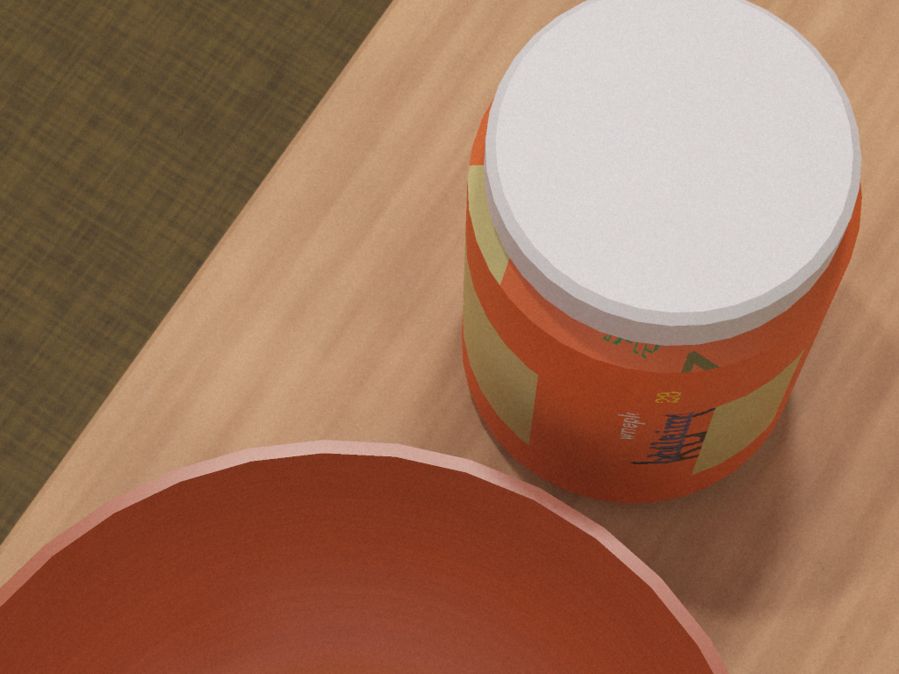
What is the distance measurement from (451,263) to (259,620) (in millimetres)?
106

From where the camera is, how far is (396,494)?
1.669 ft

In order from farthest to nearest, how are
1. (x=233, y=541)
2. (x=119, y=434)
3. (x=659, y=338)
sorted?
(x=119, y=434)
(x=233, y=541)
(x=659, y=338)

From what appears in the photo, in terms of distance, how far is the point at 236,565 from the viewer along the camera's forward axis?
0.518 meters

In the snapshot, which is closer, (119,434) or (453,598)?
(453,598)

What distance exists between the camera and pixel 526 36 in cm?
59.8

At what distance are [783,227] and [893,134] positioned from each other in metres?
0.149

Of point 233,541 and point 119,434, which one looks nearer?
point 233,541

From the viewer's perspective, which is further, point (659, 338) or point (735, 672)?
point (735, 672)

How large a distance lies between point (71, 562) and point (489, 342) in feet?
0.334

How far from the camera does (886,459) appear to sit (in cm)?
55.8

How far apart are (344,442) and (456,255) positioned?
9.0 cm

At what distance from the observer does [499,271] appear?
468 mm

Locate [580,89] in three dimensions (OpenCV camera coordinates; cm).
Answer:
(2.6, -4.9, 46.1)

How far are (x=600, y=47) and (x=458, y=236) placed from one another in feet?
0.398

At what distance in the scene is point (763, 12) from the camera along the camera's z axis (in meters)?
0.468

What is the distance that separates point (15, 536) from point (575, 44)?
7.37 inches

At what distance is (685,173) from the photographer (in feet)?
1.493

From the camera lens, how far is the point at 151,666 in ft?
1.706

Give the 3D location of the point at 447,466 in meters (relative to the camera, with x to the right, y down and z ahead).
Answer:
(0.000, 0.028, 0.499)

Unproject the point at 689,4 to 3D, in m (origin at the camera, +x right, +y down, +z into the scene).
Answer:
(0.049, -0.067, 0.468)

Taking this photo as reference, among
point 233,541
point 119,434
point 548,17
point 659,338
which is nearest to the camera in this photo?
point 659,338

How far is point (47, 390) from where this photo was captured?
119.9 centimetres
